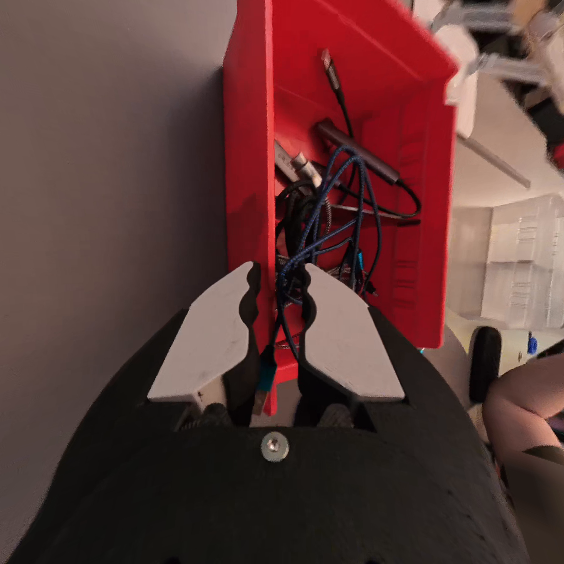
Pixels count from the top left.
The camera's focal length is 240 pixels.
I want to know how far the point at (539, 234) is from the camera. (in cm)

49

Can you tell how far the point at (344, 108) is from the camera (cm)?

24

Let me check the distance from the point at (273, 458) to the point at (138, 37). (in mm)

274

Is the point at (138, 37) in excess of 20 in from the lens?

No.

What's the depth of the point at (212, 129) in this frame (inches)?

8

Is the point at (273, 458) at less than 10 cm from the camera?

Yes.

